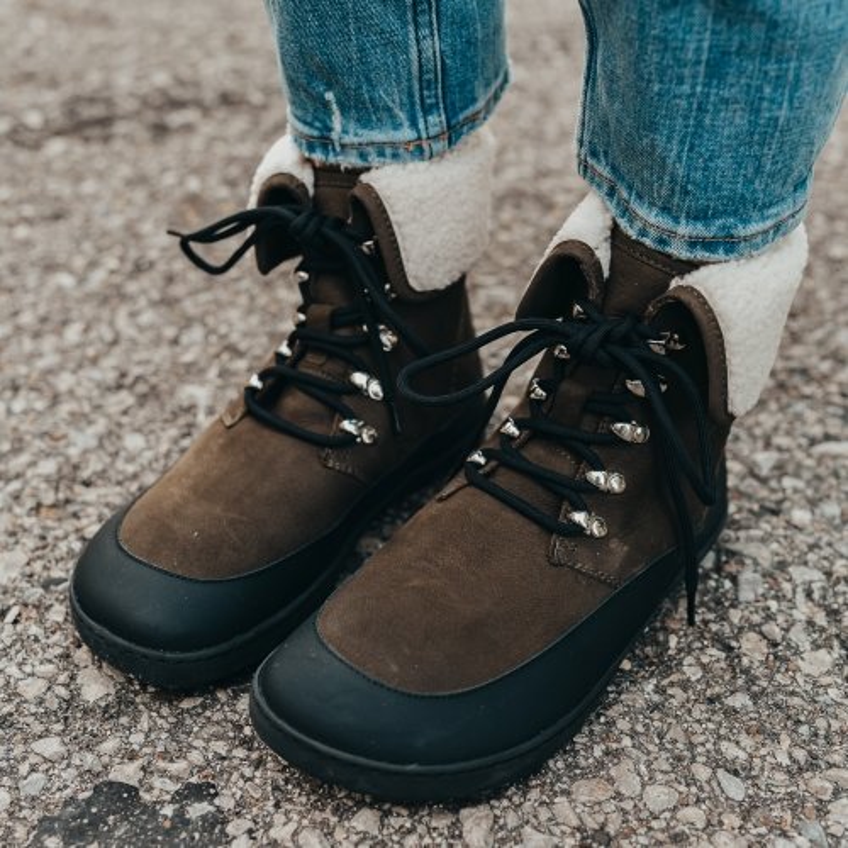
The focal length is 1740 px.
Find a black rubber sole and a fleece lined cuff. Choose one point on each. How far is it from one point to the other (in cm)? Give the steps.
Black rubber sole: pixel (450, 772), depth ≈ 62.5 cm
Fleece lined cuff: pixel (725, 294), depth ≈ 62.3 cm
Difference across the image ≈ 19.8 cm
Depth difference = 62.5 − 62.3 = 0.2 cm
Straight-line distance = √(difference across the image² + depth difference²) = √(19.8² + 0.2²) = 19.8 cm
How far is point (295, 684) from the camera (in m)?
0.631
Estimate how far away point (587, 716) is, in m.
0.667
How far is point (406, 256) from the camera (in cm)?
69.8
